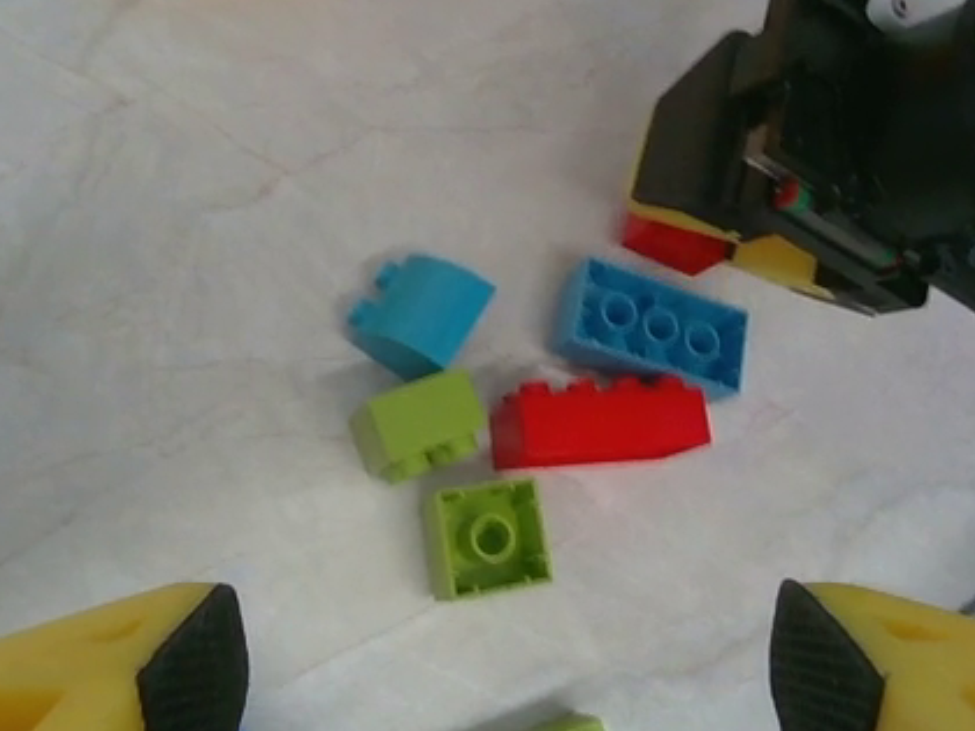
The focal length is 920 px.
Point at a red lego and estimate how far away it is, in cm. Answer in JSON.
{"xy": [641, 418], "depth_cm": 28.5}
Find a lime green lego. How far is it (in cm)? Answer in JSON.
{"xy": [414, 430], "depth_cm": 25.9}
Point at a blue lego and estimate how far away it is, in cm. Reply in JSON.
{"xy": [620, 321], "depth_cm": 30.9}
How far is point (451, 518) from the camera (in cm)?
27.5
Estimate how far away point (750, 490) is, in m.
0.326
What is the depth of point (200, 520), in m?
0.262
